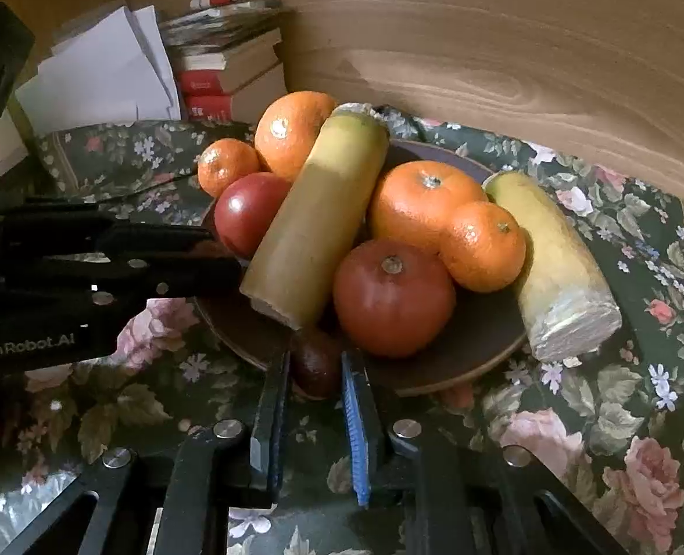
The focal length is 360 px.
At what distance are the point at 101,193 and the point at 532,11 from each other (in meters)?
0.409

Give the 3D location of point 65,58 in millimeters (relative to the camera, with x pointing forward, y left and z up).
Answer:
(256, 304, 250)

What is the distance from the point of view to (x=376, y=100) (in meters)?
0.343

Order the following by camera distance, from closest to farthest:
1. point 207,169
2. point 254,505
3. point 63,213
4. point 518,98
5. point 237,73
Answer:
point 254,505 → point 63,213 → point 207,169 → point 518,98 → point 237,73

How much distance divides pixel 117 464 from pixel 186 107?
35.8 cm

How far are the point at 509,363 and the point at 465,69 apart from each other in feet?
0.873

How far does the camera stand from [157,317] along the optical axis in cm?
17.6

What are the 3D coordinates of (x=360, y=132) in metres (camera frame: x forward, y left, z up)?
(0.164, -0.010, 0.070)

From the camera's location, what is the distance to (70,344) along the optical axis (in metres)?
0.074

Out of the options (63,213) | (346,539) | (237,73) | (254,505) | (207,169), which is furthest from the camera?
(237,73)

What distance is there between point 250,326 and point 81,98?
0.361 meters

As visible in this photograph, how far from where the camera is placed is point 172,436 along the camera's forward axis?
0.130 meters

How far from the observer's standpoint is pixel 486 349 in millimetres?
138

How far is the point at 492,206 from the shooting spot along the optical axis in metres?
0.126

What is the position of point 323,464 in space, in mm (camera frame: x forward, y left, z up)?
(123, 6, -71)

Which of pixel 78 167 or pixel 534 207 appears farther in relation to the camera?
pixel 78 167

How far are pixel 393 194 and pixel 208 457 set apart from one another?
0.432 ft

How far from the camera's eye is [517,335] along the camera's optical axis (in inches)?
5.41

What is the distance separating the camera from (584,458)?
114 mm

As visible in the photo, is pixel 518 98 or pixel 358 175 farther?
pixel 518 98

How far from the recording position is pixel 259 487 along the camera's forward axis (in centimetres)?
6.4

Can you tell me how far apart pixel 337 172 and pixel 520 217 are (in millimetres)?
84

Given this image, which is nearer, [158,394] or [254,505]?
[254,505]
